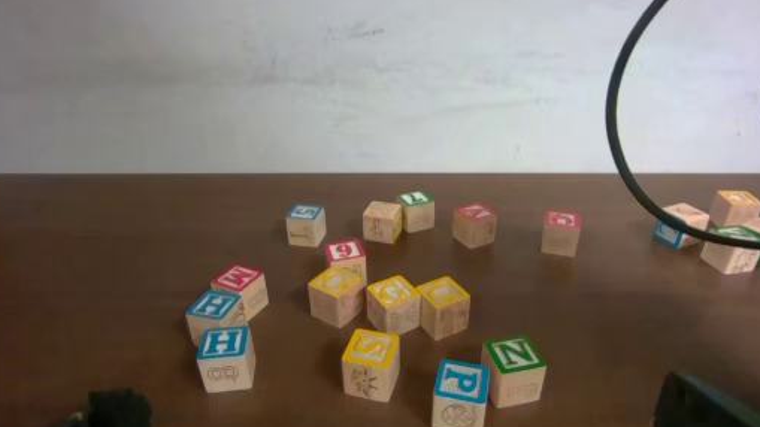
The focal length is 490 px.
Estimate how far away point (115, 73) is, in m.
0.58
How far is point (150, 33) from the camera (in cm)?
55.5
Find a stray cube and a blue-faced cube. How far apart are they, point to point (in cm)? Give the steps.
Stray cube: pixel (462, 391), depth ≈ 27.7 cm
Blue-faced cube: pixel (226, 350), depth ≈ 30.6 cm
Gap in the image plane ≈ 14.6 cm
Depth gap = 30.6 − 27.7 = 2.9 cm
Distance = √(gap in the image plane² + depth gap²) = √(14.6² + 2.9²) = 14.9 cm
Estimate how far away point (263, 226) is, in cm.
50.9
